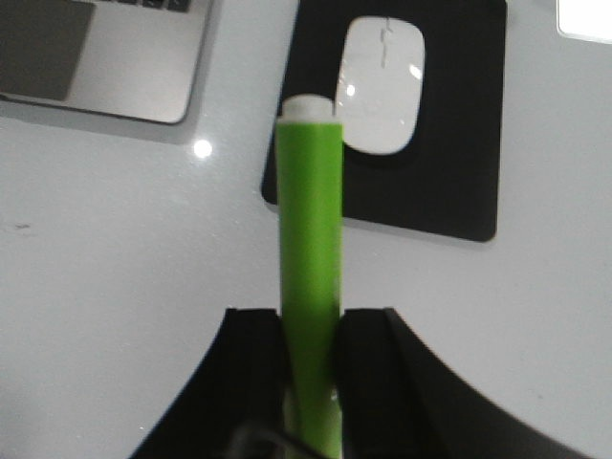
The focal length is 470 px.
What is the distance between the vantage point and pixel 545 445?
0.069 metres

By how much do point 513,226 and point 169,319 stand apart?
0.778 ft

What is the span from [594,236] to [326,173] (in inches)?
11.73

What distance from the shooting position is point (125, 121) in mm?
342

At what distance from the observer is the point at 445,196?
0.328 metres

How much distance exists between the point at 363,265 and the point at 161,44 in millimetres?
220

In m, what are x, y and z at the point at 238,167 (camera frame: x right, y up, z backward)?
(-0.046, 0.036, -0.334)

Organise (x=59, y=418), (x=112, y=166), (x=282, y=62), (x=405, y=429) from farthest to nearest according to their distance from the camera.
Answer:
(x=282, y=62), (x=112, y=166), (x=59, y=418), (x=405, y=429)

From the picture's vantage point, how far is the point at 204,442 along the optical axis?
0.073 m

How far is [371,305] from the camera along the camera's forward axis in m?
0.307

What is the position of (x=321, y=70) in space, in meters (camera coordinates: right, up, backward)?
(0.014, 0.112, -0.358)

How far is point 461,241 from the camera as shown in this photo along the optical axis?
32.1cm

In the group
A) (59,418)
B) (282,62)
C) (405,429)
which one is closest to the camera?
(405,429)

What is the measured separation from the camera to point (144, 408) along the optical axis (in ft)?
0.929

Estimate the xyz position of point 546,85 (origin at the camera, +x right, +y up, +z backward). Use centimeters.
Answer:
(18.5, 10.1, -36.1)

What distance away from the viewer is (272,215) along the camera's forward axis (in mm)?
323

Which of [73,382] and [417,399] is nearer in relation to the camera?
[417,399]

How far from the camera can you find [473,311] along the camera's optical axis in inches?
12.04

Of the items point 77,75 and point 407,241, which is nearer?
point 407,241

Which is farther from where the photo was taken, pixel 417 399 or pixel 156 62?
pixel 156 62

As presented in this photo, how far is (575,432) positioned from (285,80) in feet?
0.983

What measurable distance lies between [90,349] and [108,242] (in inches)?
2.69

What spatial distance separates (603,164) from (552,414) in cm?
17.8
